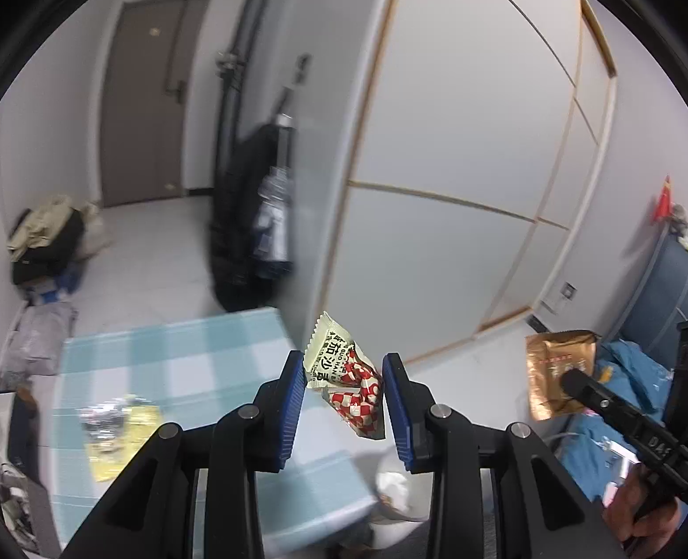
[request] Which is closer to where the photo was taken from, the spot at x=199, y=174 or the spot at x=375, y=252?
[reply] the spot at x=375, y=252
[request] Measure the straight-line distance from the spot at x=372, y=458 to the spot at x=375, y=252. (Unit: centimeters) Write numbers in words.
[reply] fifty-nine centimetres
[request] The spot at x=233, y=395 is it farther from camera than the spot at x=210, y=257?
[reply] no
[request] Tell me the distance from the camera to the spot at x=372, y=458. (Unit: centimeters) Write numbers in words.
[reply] sixty-six centimetres
